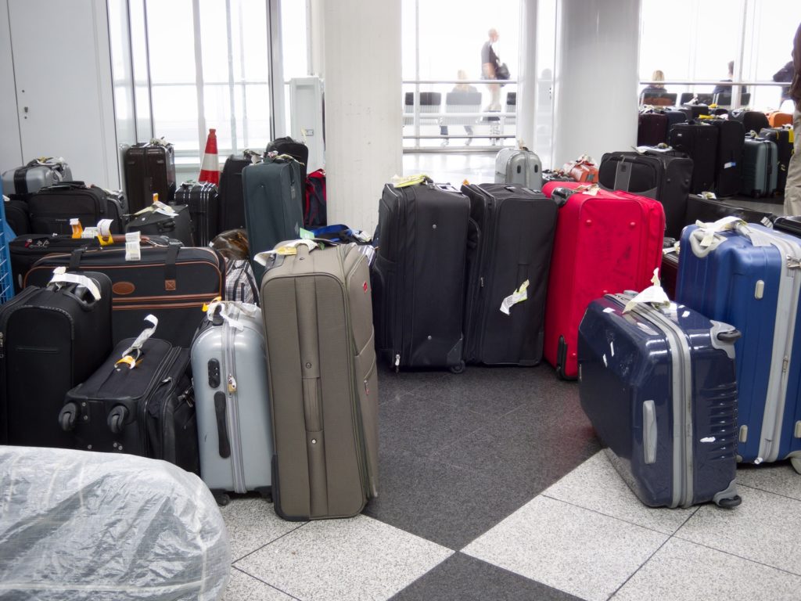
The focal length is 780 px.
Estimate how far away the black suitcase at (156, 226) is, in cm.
438.3
